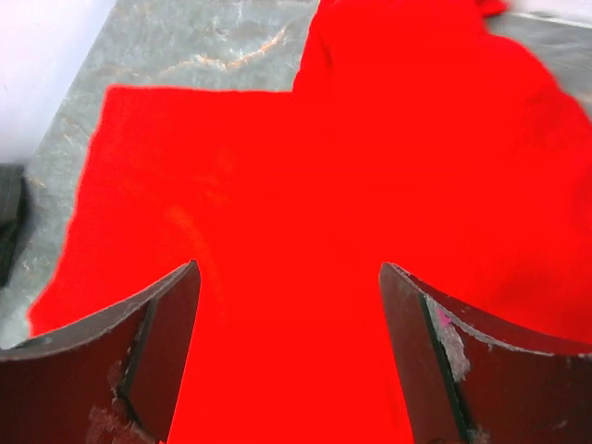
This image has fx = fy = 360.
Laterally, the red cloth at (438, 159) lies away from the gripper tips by 11 cm to the right.
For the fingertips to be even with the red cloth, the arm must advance 12 cm.
